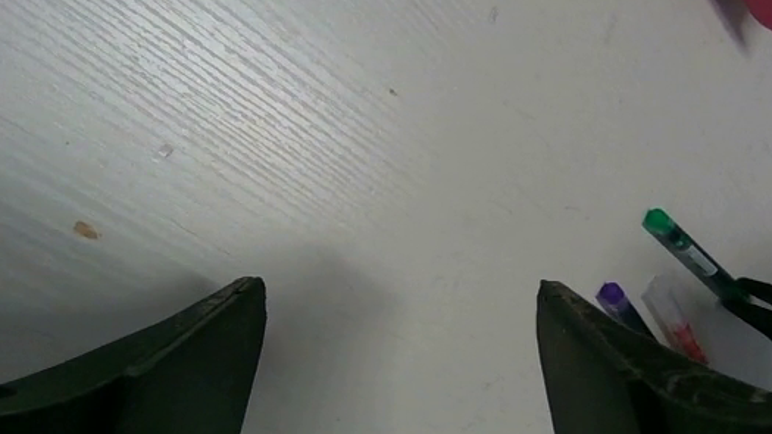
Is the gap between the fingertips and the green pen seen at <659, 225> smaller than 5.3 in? No.
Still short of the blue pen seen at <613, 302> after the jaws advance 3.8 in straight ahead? No.
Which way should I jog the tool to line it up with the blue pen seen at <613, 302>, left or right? Right.
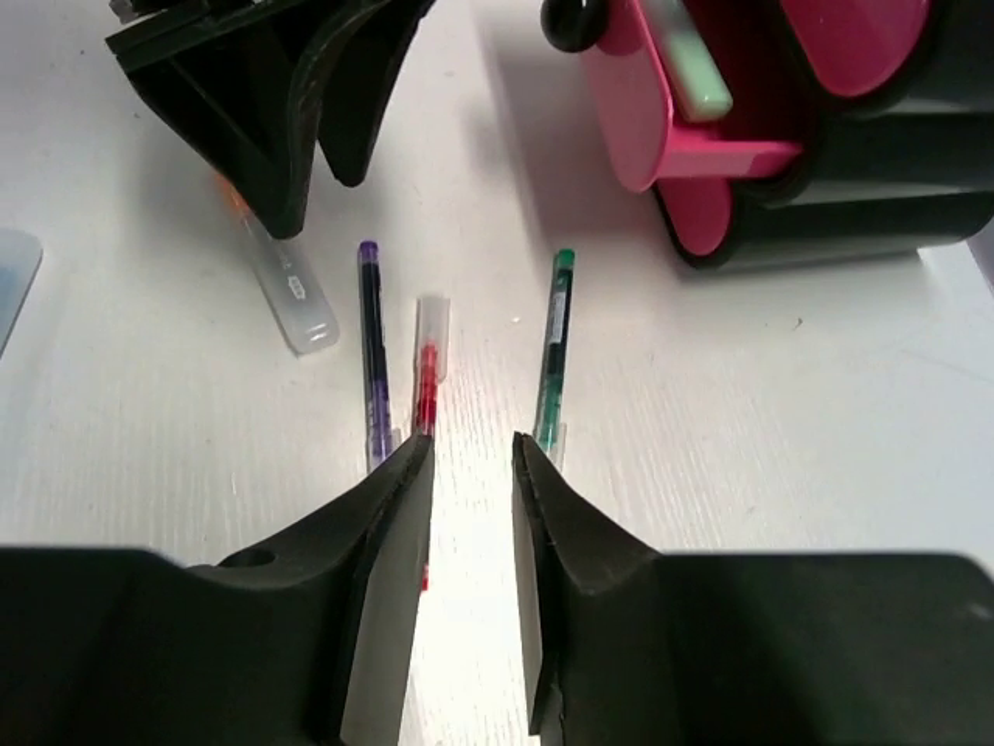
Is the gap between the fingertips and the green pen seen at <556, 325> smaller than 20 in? Yes.
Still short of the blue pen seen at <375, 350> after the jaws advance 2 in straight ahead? Yes.
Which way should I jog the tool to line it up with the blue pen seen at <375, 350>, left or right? Left.
